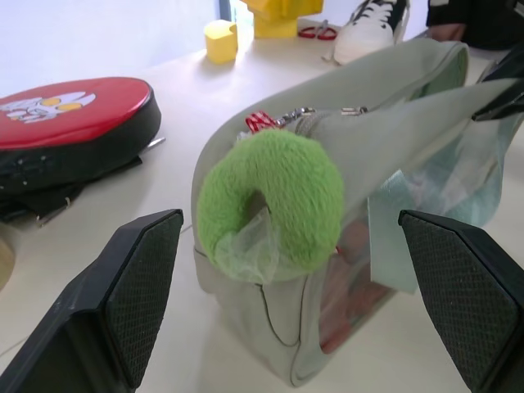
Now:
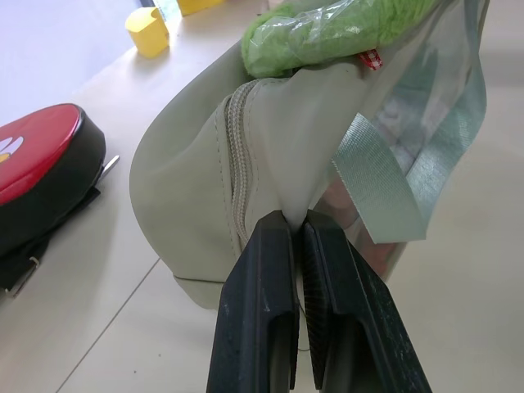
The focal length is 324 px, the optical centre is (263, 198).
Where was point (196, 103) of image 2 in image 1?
[275, 114]
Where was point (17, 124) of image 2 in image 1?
[91, 82]
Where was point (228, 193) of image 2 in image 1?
hidden
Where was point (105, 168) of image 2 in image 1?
[150, 144]
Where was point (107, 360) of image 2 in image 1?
hidden
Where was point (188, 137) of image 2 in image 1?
hidden
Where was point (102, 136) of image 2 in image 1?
[160, 117]
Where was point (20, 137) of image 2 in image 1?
[93, 95]
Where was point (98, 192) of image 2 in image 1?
[140, 162]
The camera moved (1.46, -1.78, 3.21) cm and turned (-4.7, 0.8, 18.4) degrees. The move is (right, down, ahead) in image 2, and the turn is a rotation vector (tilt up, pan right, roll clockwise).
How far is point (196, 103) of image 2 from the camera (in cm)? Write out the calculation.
Same point in image 1: (275, 114)
Lens distortion: small
With the camera's turn undone = (275, 114) rotated by (4.7, -0.8, -18.4) degrees = (239, 87)
Parallax in x = 239 - 196 = 43 px
Pixels from centre = 239 - 263 = -24 px
Depth = (focal length * move right - pixels from centre * move ahead) / parallax = (324 * 1.46 - (-24) * 3.21) / 43 = (473.04 - (-77.04)) / 43 = 550.08 / 43 = 12.8 cm
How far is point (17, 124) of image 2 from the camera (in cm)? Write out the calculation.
Same point in image 1: (91, 82)
Lens distortion: too large to triangulate
Estimated depth ≈ 36.6 cm
